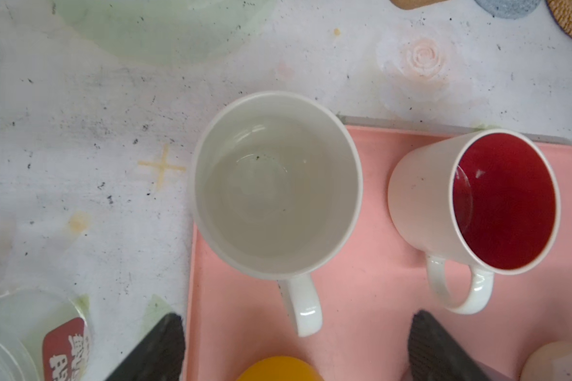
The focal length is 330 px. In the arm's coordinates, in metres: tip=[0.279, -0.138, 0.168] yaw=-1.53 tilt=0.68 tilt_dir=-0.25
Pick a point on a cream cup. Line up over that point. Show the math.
Cream cup: pixel (278, 180)
Going straight down, the gripper lands at: (248, 261)
Gap right in the picture ≈ 0.020 m
Gap up in the picture ≈ 0.055 m
Picture right, in the arm's axes = (cos(yaw), sin(yaw)) = (cos(-1.53), sin(-1.53)) = (0.041, -0.999)
Picture up, in the arm's axes = (-sin(yaw), cos(yaw)) = (0.999, 0.041)
Move = gap right × picture right + gap up × picture up = 0.020 × (0.041, -0.999) + 0.055 × (0.999, 0.041) = (0.056, -0.018) m
New position = tip + move = (0.279, -0.138) + (0.056, -0.018) = (0.335, -0.156) m
Length of the move = √(0.056² + (-0.018)²) = 0.059 m
Already lined up (within 0.02 m)? 0.059 ≥ 0.02, so no
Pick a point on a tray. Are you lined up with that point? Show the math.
Tray: pixel (373, 296)
Going straight down, the gripper lands at: (248, 261)
Gap right in the picture ≈ 0.100 m
Gap up in the picture ≈ -0.029 m
Picture right, in the arm's axes = (cos(yaw), sin(yaw)) = (cos(-1.53), sin(-1.53)) = (0.041, -0.999)
Picture up, in the arm's axes = (-sin(yaw), cos(yaw)) = (0.999, 0.041)
Move = gap right × picture right + gap up × picture up = 0.100 × (0.041, -0.999) + (-0.029) × (0.999, 0.041) = (-0.025, -0.101) m
New position = tip + move = (0.279, -0.138) + (-0.025, -0.101) = (0.254, -0.239) m
Length of the move = √((-0.025)² + (-0.101)²) = 0.104 m
Lined up (within 0.02 m)? 0.104 ≥ 0.02, so no
